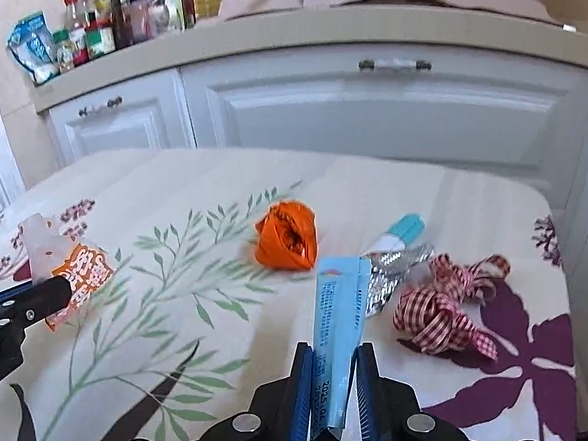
<question>A graduated filter darkens the photo progressively toward its top edge. Which of the crumpled orange wrapper near 287,237 or the long light-blue packet near 338,310 gets darkened more?</question>
<answer>the crumpled orange wrapper</answer>
<question>If the picture were flipped upside down, would the crumpled orange wrapper near 287,237 be below the long light-blue packet near 338,310?</question>
<answer>yes</answer>
<question>Does the silver foil wrapper near 390,272 fail to be farther from the camera than the long light-blue packet near 338,310?</question>
<answer>no</answer>
